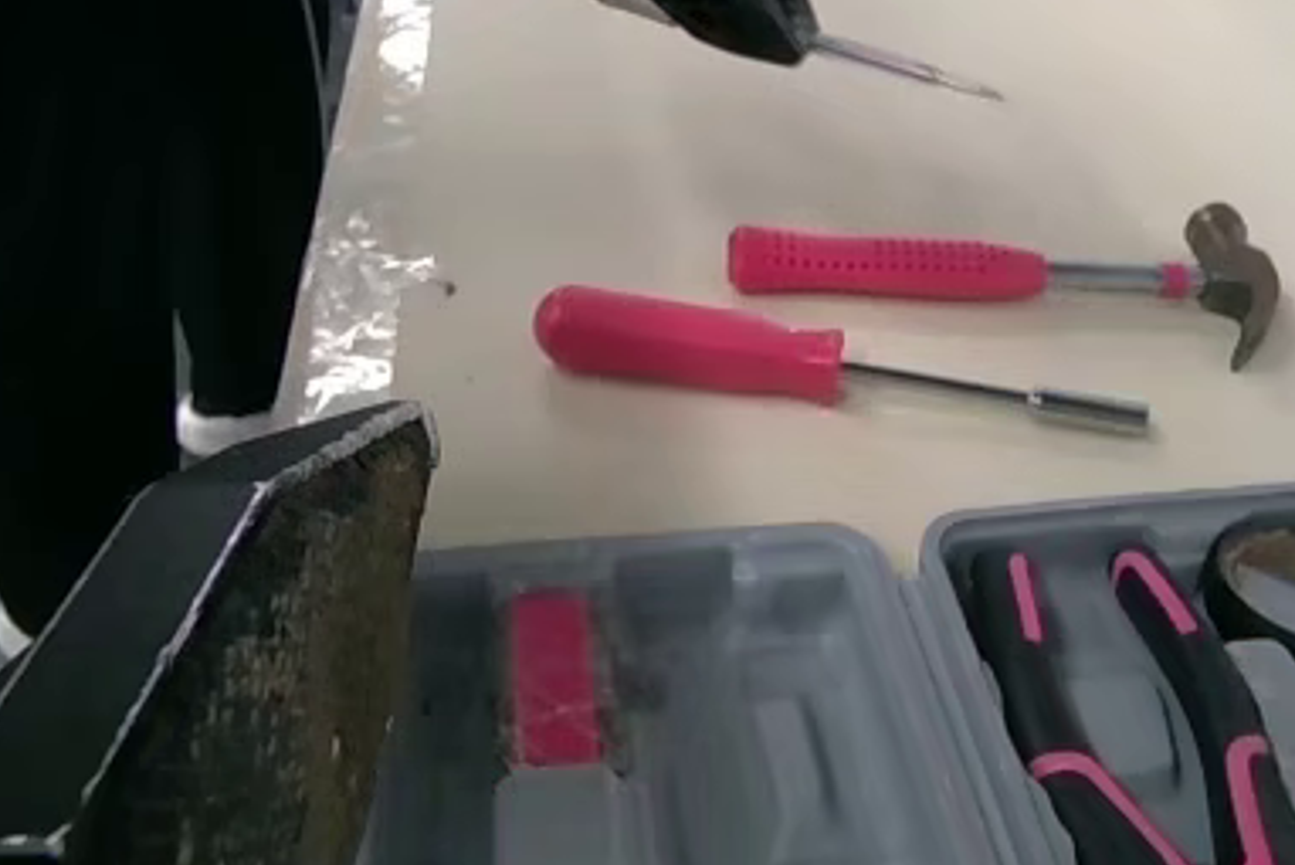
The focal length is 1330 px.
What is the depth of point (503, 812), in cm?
24.0
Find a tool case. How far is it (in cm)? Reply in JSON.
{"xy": [825, 853], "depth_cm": 24.7}
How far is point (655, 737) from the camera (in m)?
0.262
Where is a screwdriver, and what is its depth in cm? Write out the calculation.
Location: (594, 330)
Edge pixels: (538, 323), (1151, 418)
Apparent size = √((1151 − 538)² + (418 − 323)²) = 620 px
True size ≈ 17.3 cm
Distance from the camera = focal length × true size ÷ apparent size = 1330 × 17.3 ÷ 620 = 37.1 cm
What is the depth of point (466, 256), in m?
0.420
